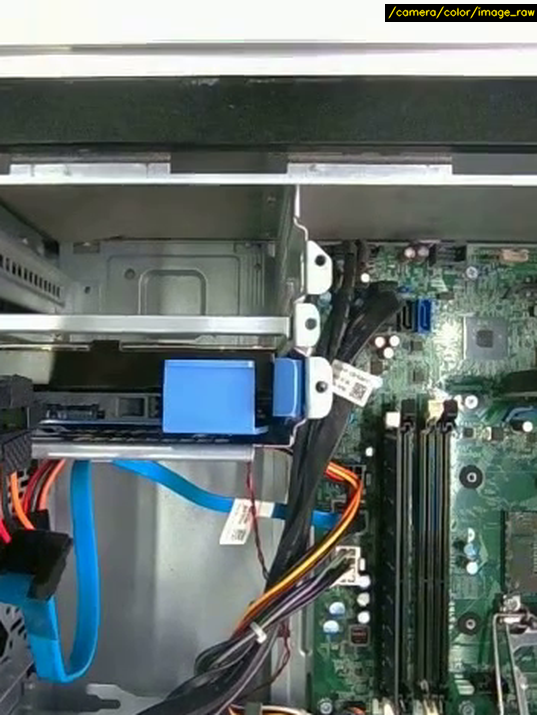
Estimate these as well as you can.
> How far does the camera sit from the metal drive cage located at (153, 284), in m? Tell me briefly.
0.329 m.
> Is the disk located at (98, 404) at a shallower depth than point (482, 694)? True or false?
true
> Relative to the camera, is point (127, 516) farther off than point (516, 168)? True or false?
true
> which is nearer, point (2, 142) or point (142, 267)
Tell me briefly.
Point (2, 142) is closer to the camera.
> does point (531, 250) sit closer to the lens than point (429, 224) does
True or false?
false
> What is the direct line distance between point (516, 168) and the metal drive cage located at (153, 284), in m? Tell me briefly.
It's about 0.207 m.
